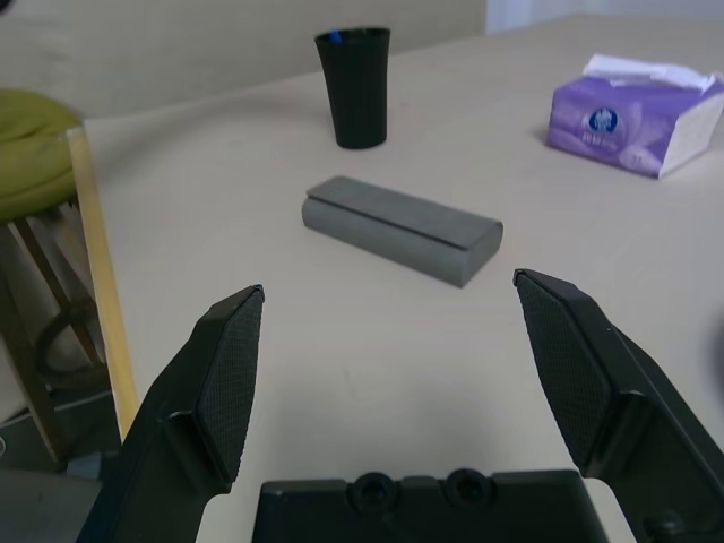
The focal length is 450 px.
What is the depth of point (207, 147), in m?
0.57
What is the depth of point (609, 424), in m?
0.08
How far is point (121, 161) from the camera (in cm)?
56.0
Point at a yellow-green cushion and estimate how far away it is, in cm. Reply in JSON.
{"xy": [36, 172], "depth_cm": 74.2}
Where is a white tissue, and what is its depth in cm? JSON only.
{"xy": [619, 70], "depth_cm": 42.5}
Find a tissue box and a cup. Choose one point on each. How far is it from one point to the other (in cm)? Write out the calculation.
Tissue box: pixel (645, 129), depth ≈ 38.8 cm
Cup: pixel (353, 53), depth ≈ 45.0 cm
Difference across the image ≈ 27.5 cm
Depth difference = 45.0 - 38.8 = 6.2 cm
Distance = sqrt(difference across the image^2 + depth difference^2) = sqrt(27.5^2 + 6.2^2) = 28.2 cm
